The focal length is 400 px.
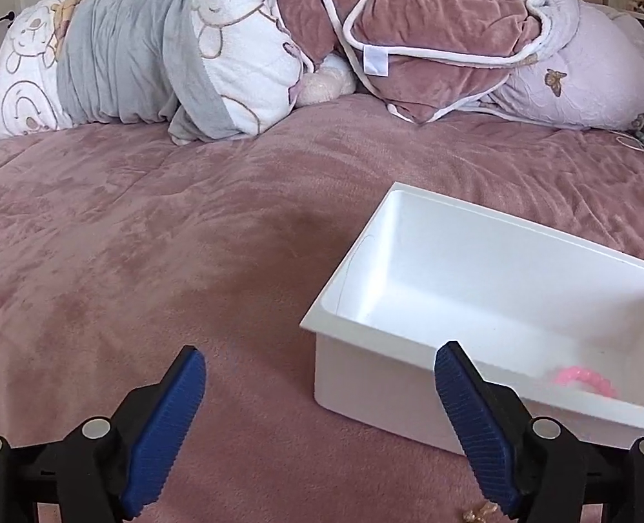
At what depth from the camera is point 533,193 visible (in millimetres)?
552

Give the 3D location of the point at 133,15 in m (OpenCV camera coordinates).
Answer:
(-0.413, -0.535, 0.673)

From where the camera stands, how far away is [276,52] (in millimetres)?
590

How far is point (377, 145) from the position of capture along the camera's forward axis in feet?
1.95

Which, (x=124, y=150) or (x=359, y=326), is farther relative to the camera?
(x=124, y=150)

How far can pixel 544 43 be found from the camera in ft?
2.08

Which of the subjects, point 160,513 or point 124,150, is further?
point 124,150

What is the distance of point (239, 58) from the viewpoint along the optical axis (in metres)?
0.58

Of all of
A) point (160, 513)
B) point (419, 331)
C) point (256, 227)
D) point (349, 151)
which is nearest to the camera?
point (160, 513)

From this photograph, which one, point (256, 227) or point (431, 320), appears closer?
point (431, 320)

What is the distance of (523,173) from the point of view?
60.0 centimetres

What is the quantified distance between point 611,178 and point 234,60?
0.71 metres

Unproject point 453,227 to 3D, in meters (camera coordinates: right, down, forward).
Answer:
(0.110, -0.028, 0.319)

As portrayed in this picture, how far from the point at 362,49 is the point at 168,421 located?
787mm

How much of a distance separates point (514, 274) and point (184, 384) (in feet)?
0.99

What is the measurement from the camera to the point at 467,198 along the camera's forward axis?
1.774 ft

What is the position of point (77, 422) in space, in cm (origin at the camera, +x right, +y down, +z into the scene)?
(-16.3, 10.9, 21.3)

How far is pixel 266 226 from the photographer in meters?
0.40

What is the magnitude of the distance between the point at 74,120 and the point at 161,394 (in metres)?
1.04

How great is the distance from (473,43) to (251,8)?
1.380 feet

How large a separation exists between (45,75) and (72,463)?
108.6 centimetres

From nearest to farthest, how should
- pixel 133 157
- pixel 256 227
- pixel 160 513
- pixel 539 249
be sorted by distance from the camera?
1. pixel 160 513
2. pixel 539 249
3. pixel 256 227
4. pixel 133 157

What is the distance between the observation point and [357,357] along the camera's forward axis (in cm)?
21.6
